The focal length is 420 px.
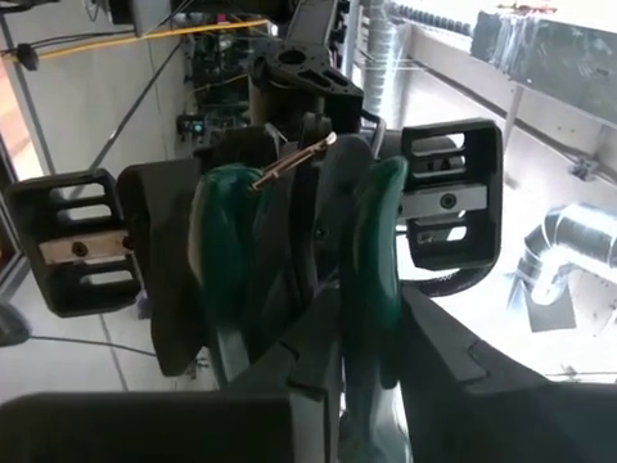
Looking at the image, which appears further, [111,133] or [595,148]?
[111,133]

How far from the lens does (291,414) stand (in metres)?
0.03

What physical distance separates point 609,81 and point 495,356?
2142mm

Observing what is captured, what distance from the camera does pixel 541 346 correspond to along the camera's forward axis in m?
2.51

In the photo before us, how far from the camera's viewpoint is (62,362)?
263.4 cm

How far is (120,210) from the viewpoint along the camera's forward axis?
6.74 inches

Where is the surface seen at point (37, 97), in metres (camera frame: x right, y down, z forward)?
(-1.602, -0.796, 2.519)

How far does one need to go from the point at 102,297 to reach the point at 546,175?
3180 millimetres

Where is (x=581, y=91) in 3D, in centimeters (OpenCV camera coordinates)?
(124.9, -63.7, 183.6)

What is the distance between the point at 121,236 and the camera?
0.551 feet

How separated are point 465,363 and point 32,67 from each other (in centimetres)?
126.7

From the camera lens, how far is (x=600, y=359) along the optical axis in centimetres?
238.3

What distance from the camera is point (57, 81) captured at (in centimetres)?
277.3

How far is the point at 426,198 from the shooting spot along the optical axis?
0.515ft

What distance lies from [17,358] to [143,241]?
253.9 cm

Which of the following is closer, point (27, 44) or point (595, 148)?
point (27, 44)

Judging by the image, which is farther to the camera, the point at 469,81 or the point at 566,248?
the point at 469,81
